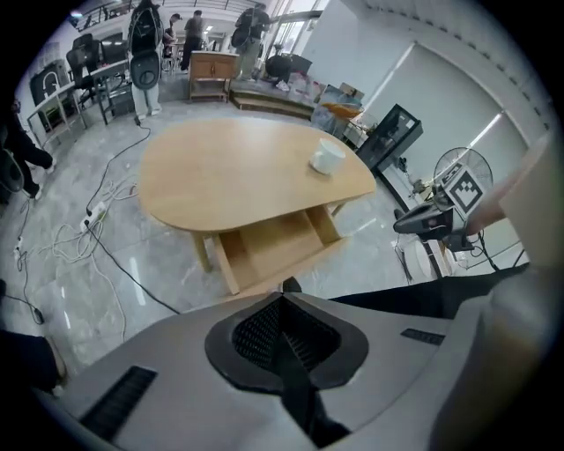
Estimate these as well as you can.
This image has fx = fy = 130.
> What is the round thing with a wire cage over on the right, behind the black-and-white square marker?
An electric fan
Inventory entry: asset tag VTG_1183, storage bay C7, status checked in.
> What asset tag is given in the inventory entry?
The asset tag is VTG_1183.
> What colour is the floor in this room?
The floor is grey.
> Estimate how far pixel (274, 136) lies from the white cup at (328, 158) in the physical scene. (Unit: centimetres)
24.9 centimeters
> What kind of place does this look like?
It looks like a busy indoor workshop or lab, with furniture, equipment and people in the background.
